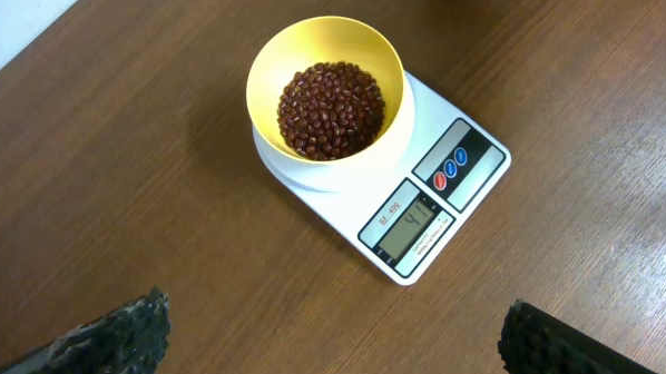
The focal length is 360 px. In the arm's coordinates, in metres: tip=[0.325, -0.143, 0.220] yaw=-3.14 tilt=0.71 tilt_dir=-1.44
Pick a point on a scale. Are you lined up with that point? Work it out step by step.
Scale: at (399, 214)
Going straight down, the gripper lands at: (368, 293)
Gap right in the picture: about 0.027 m
Gap up in the picture: about 0.066 m
Picture right, in the arm's axes = (cos(yaw), sin(yaw)) = (cos(-3.14), sin(-3.14)) = (-1.000, -0.002)
Picture up, in the arm's axes = (-sin(yaw), cos(yaw)) = (0.002, -1.000)
Move = gap right * picture right + gap up * picture up = 0.027 * (-1.000, -0.002) + 0.066 * (0.002, -1.000) = (-0.027, -0.066) m
Goal = tip + move = (0.325, -0.143) + (-0.027, -0.066) = (0.298, -0.209) m
Distance to move = sqrt((-0.027)^2 + (-0.066)^2) = 0.071 m
Lined up (within 0.02 m)? 0.071 >= 0.02, so no
